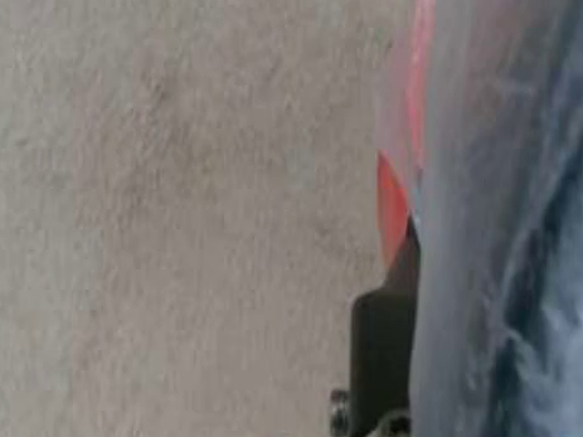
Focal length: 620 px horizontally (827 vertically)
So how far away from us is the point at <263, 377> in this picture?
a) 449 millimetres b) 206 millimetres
a)
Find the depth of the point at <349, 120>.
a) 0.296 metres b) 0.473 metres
b)
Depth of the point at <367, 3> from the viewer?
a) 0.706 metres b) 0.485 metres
b)
